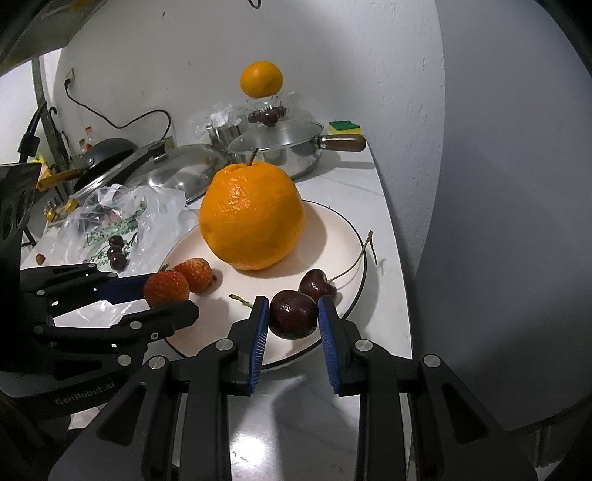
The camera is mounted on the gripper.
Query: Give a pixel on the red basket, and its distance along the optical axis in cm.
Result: Not visible.
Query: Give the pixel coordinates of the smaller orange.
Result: (262, 80)
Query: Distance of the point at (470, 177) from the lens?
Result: Around 26.6 cm.
